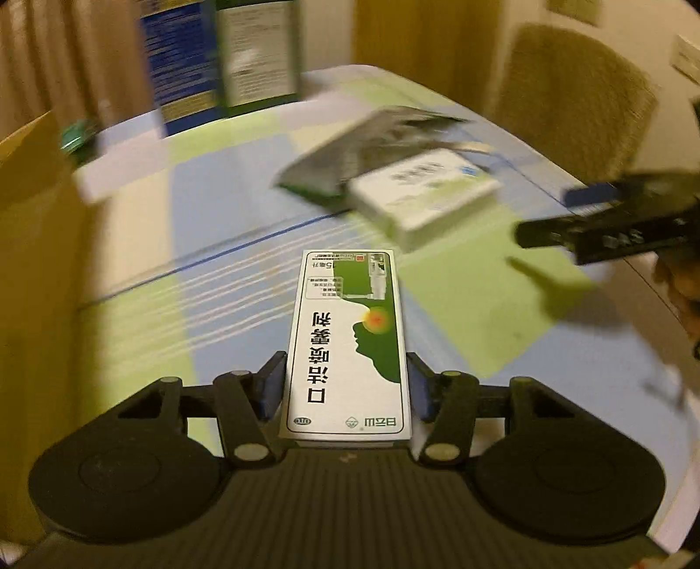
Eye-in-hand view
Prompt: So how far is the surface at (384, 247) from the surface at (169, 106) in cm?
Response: 36.1 centimetres

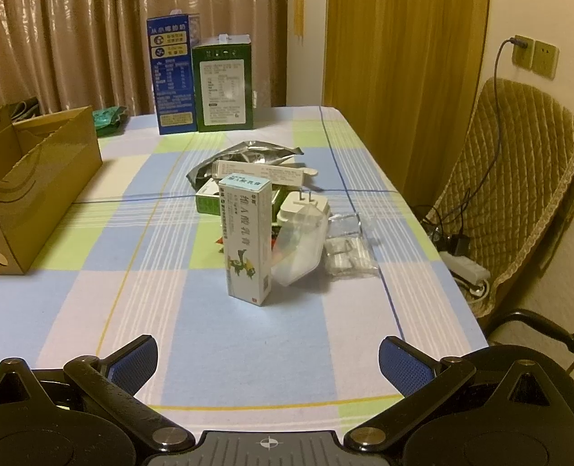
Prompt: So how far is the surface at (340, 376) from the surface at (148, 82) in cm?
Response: 168.2 centimetres

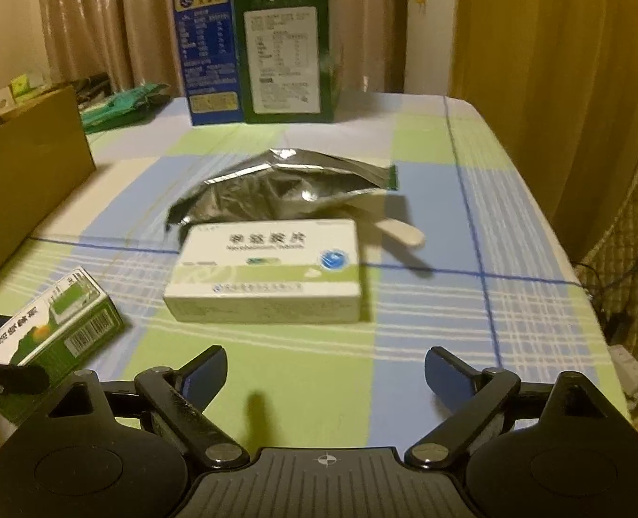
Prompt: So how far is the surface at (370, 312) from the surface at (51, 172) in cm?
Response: 39.7 centimetres

